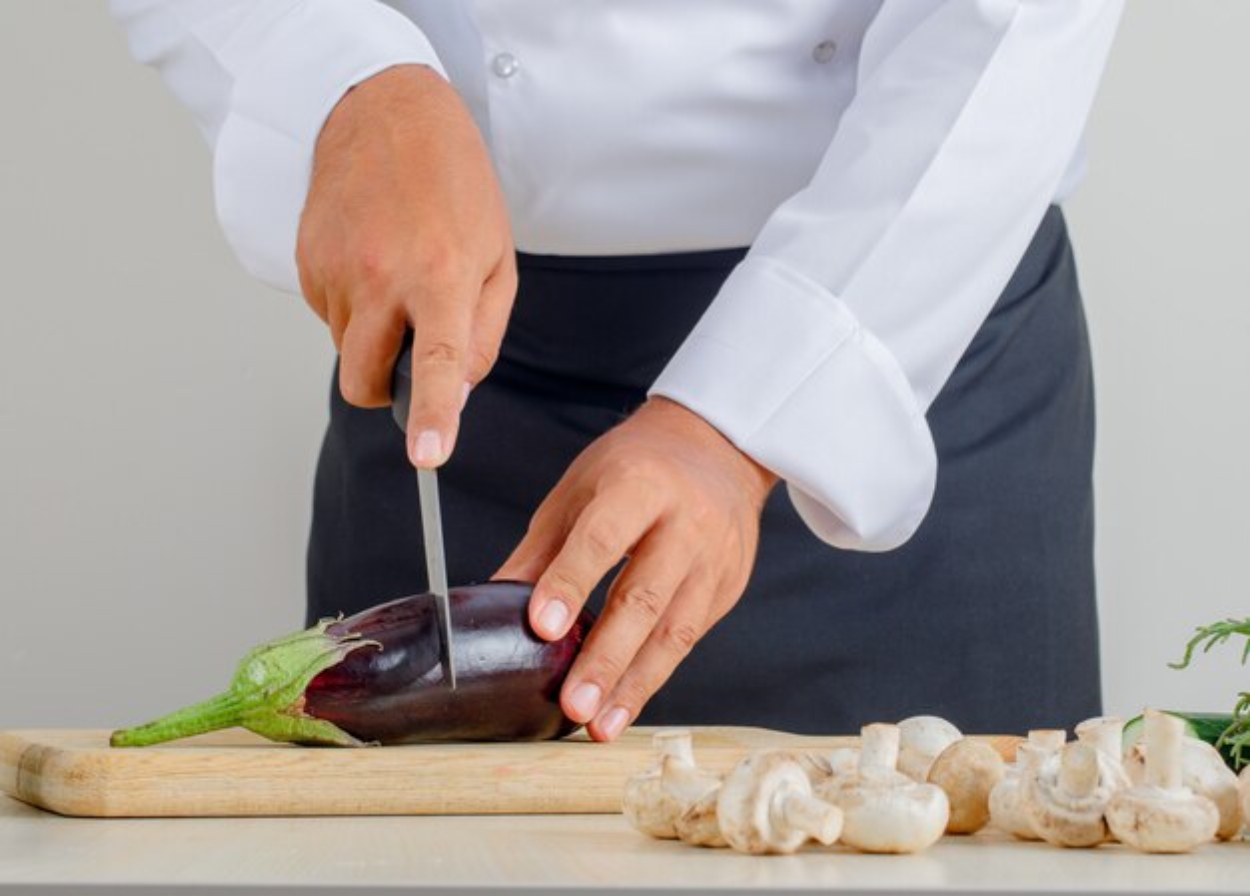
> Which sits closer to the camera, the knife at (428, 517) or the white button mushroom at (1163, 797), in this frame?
white button mushroom
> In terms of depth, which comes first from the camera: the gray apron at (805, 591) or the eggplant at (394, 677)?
eggplant
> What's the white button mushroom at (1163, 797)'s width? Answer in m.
0.05
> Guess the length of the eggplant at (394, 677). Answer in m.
0.21
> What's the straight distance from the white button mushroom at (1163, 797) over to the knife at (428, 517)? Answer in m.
0.39
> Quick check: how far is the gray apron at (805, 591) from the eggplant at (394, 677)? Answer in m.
0.43
